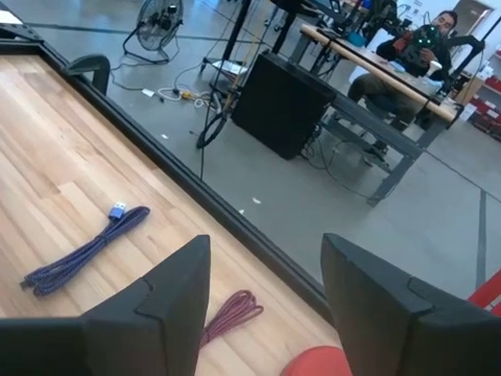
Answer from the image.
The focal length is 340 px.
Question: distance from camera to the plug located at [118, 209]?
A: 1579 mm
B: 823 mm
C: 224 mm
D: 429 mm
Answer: D

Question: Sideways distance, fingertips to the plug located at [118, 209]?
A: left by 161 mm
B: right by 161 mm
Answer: A

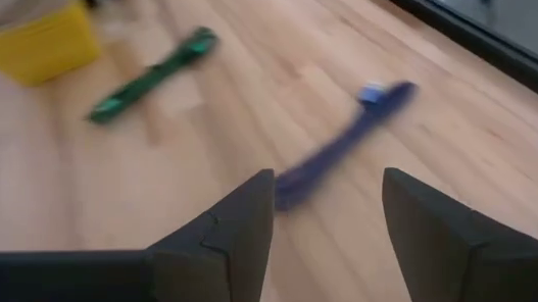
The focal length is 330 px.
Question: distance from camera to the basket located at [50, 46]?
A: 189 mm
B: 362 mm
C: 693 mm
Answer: B

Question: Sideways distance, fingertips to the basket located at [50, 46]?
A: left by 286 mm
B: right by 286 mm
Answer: A

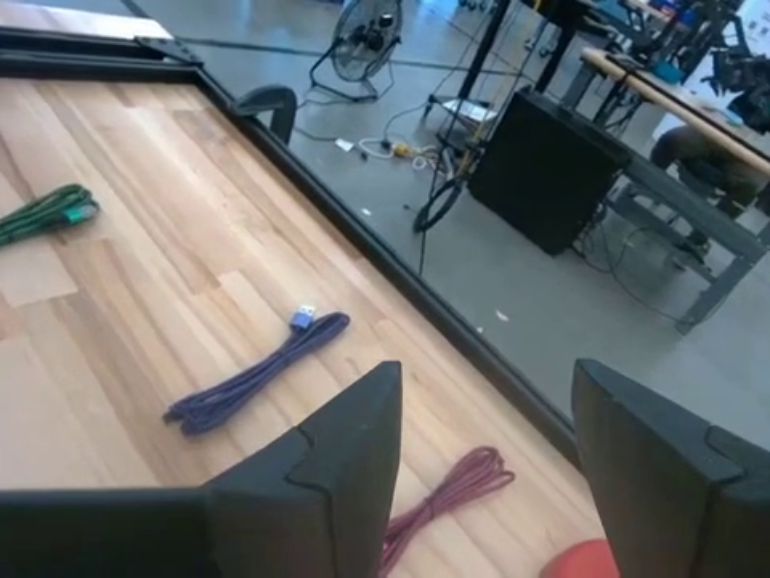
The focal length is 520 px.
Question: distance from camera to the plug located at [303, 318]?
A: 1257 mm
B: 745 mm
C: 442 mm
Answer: C

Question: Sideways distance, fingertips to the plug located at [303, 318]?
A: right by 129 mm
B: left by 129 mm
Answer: B

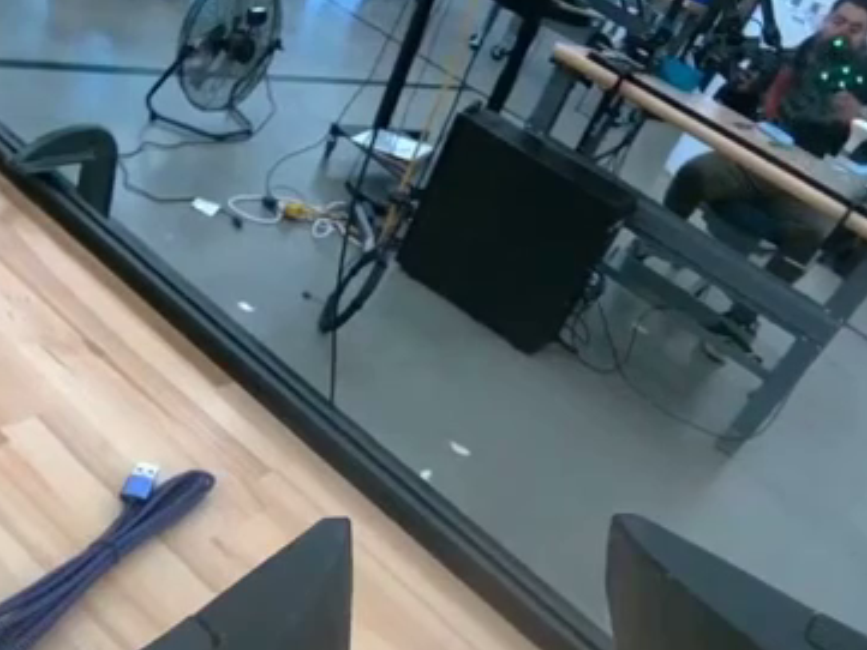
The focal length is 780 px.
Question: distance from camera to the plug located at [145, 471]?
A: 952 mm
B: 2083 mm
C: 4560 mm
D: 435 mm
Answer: D

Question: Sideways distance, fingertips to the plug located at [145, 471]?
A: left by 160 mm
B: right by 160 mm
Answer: A

